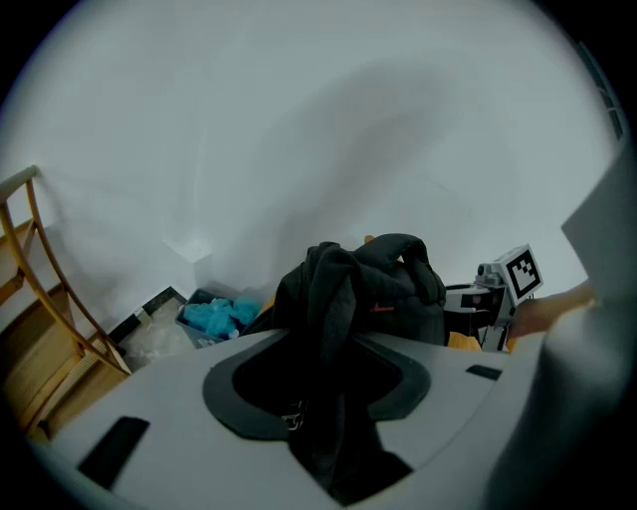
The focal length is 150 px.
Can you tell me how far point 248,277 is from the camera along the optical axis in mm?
550

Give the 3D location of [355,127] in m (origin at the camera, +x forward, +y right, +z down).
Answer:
(0.315, 0.097, -0.332)

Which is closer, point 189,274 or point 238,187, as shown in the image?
point 238,187

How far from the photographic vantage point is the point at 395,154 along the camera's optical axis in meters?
0.326

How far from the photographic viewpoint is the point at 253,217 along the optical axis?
0.468m

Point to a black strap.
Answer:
[332, 329]

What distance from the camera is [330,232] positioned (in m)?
0.438

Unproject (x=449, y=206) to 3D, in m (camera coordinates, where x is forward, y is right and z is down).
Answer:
(0.348, 0.385, -0.141)

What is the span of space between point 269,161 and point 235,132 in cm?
16.4

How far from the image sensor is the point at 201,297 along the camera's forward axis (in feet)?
1.579

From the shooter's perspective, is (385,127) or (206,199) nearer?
(385,127)

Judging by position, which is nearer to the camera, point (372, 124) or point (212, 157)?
point (372, 124)

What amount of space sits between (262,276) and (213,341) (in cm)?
28.8

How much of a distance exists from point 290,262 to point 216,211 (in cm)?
33.7

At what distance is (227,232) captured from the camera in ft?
1.655

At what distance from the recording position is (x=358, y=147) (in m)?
0.338

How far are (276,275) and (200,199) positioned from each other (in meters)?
0.420

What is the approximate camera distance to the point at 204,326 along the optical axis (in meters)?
0.411
